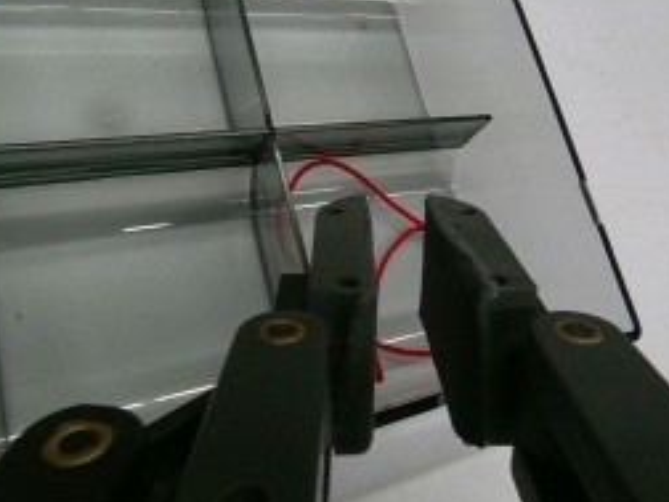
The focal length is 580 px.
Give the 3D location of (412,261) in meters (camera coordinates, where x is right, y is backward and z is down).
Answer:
(0.021, -0.152, 0.003)

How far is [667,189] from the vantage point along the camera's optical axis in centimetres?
19.5

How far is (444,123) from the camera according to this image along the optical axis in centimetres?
13.9

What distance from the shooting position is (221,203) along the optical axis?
13.6 cm

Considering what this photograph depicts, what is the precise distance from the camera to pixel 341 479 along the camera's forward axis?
13.2 centimetres

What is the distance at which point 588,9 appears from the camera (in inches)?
8.15

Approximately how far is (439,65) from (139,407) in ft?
0.386

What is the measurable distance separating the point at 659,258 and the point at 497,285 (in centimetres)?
13.4

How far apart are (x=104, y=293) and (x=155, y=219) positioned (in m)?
0.020

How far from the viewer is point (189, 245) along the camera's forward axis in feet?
0.433

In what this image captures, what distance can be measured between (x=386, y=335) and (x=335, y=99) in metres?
0.067

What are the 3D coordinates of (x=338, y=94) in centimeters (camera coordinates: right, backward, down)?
(0.1, -16.1, -4.4)

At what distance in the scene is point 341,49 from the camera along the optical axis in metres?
0.165

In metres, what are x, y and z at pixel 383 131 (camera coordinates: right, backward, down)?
(0.012, -0.134, -0.028)

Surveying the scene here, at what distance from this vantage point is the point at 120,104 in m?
0.136

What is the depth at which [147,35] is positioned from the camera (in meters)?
0.143

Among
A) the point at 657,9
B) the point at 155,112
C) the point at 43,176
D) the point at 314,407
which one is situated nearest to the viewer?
the point at 314,407

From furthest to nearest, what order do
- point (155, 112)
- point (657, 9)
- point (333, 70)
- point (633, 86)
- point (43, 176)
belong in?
point (657, 9) > point (633, 86) > point (333, 70) > point (155, 112) > point (43, 176)

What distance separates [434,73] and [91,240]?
102mm

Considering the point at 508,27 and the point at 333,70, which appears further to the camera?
the point at 333,70

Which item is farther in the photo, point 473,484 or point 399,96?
point 399,96

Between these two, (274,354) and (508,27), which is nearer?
(274,354)

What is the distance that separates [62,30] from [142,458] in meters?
0.115
